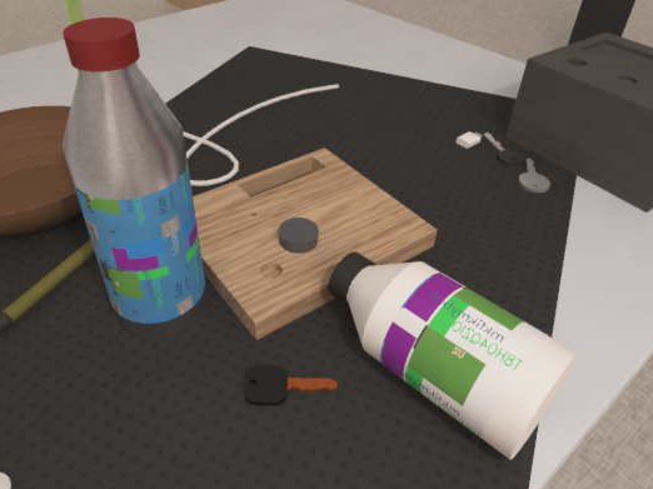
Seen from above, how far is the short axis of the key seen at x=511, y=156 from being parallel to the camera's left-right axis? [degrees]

18 deg

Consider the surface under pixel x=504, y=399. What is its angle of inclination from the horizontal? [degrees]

53 deg

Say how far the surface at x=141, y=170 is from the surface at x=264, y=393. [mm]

135 millimetres

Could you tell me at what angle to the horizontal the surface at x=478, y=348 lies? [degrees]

28 deg

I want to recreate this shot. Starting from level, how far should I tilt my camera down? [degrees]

42 deg

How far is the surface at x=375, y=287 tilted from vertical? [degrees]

45 deg

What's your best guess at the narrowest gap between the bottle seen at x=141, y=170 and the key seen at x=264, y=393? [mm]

50 millimetres

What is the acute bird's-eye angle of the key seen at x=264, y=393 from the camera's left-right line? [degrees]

1 deg

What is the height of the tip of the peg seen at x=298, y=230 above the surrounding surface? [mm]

9 millimetres

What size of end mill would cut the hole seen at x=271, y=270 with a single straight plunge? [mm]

14 millimetres

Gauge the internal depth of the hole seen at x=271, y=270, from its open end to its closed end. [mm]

6 millimetres

